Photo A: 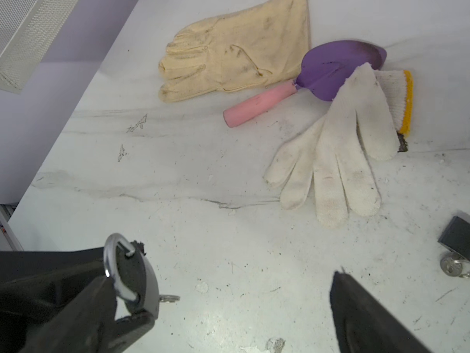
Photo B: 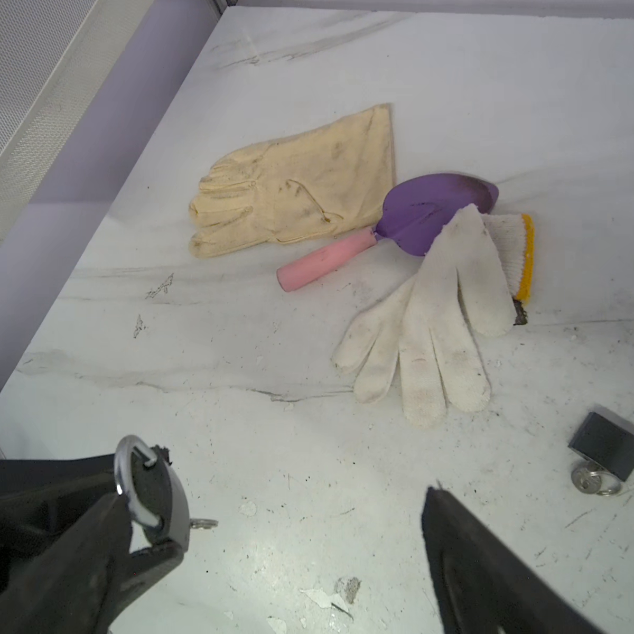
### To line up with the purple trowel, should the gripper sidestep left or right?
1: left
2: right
2: right

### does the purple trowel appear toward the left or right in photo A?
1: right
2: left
1: right

